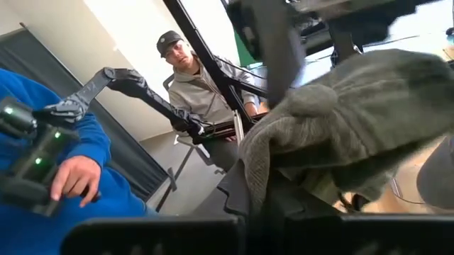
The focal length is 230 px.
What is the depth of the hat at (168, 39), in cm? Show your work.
Real span ≈ 13.5 cm
Edge pixels: (158, 50), (176, 32)
Apparent span = √((176 − 158)² + (50 − 32)²) = 25 px
Depth = focal length × real span / apparent span = 230 × 13.5 / 25 = 124.2 cm
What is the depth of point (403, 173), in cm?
46.0
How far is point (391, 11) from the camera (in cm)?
14.3
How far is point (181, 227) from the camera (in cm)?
3.4
